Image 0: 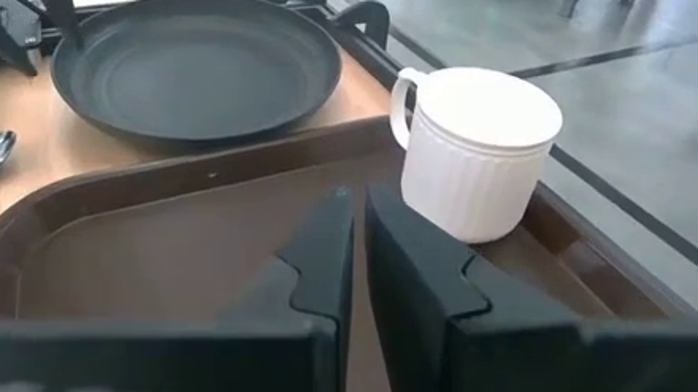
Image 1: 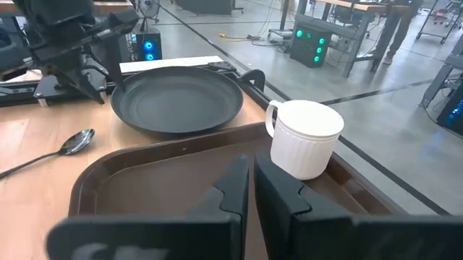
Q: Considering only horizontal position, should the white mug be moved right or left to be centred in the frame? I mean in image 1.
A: left
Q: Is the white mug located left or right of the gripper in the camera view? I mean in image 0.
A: right
